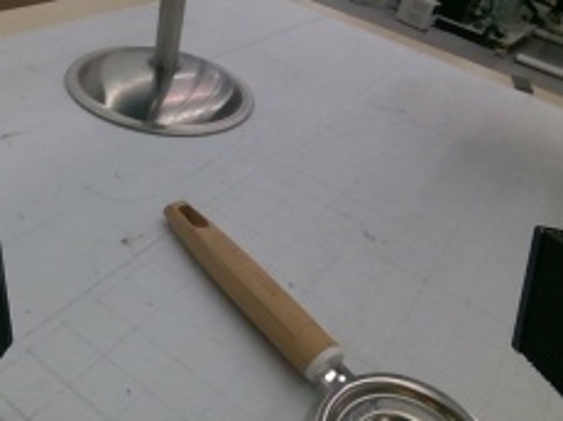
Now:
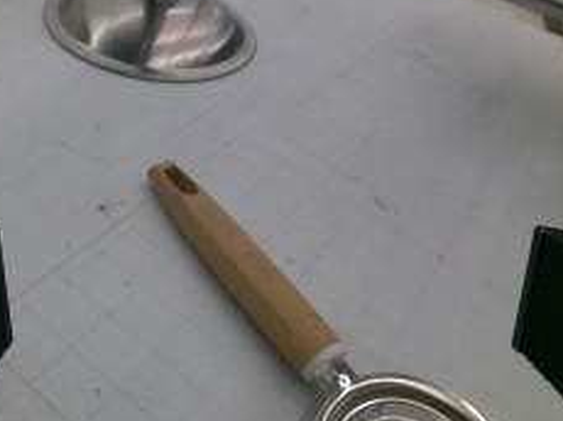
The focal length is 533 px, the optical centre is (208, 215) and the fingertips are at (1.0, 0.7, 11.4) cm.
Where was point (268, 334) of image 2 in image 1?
[274, 341]
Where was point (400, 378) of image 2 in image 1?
[392, 377]
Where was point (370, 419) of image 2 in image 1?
[367, 412]
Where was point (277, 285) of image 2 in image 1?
[281, 299]
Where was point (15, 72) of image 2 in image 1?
[43, 128]
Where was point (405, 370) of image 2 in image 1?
[396, 371]
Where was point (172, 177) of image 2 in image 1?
[185, 213]
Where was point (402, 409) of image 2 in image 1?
[395, 404]
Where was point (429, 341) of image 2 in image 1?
[417, 351]
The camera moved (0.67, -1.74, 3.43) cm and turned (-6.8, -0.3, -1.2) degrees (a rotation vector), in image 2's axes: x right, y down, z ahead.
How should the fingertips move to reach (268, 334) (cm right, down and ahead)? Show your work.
Same point in image 1: (274, 341)
Lens distortion: small
Without the rotation = (274, 341) rotated by (6.8, 0.3, 1.2) degrees = (273, 277)
Parallax in y = 277 − 334 = -57 px
Pixels from centre = 277 − 215 = 62 px
Depth = (focal length × move down − pixels from centre × move ahead) ÷ parallax = (533 × (-1.74) − 62 × 3.43) ÷ (-57) = (-927.42 − 212.66) ÷ (-57) = -1140.08 ÷ (-57) = 20.0 cm
Right of the camera = (x − centre x) × depth ÷ focal length = (268 − 208) × 20.0 ÷ 533 = 2.3 cm
Down from the camera = (y − centre y) × depth ÷ focal length = (334 − 215) × 20.0 ÷ 533 = 4.5 cm
Offset = (right, down, depth) − fingertips = (2.3, 4.5, 20.0) − (1.0, 0.7, 11.4) = (1.3, 3.8, 8.6) cm
Between the fingers? no
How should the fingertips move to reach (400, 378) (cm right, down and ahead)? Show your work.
Same point in image 1: (392, 377)
Lens distortion: small
Without the rotation = (392, 377) rotated by (6.8, 0.3, 1.2) degrees = (387, 314)
Parallax in y = 314 − 378 = -64 px
Pixels from centre = 314 − 215 = 99 px
Depth = (focal length × move down − pixels from centre × move ahead) ÷ parallax = (533 × (-1.74) − 99 × 3.43) ÷ (-64) = (-927.42 − 339.57) ÷ (-64) = -1266.99 ÷ (-64) = 19.8 cm
Right of the camera = (x − centre x) × depth ÷ focal length = (400 − 208) × 19.8 ÷ 533 = 7.1 cm
Down from the camera = (y − centre y) × depth ÷ focal length = (378 − 215) × 19.8 ÷ 533 = 6.1 cm
Offset = (right, down, depth) − fingertips = (7.1, 6.1, 19.8) − (1.0, 0.7, 11.4) = (6.1, 5.4, 8.4) cm
Between the fingers? no
